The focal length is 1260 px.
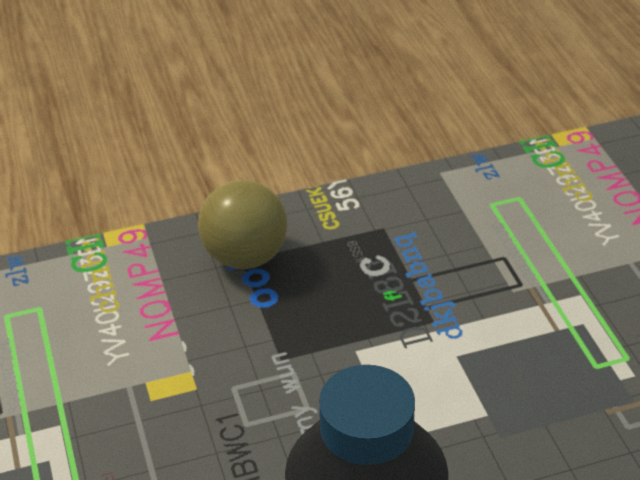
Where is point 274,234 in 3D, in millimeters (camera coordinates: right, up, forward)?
(-21, 3, 590)

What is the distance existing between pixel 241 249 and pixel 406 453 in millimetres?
209

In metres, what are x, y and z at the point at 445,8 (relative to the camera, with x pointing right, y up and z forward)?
(0.214, 0.395, 2.145)

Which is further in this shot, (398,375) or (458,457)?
(458,457)

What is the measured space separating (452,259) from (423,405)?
0.309 feet

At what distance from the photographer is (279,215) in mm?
593

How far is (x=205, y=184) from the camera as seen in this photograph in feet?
5.94

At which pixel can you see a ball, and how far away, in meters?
[242, 224], 0.582 meters

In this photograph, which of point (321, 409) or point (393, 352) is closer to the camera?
point (321, 409)

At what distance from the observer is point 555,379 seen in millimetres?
556

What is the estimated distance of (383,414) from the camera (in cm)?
38.8

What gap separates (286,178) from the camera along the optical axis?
181.8cm

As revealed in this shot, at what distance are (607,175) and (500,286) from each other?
0.10 metres

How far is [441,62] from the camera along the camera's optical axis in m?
2.03

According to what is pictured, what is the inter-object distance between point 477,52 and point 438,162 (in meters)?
1.41

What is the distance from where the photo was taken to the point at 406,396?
15.48 inches

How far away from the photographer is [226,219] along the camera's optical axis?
0.58m
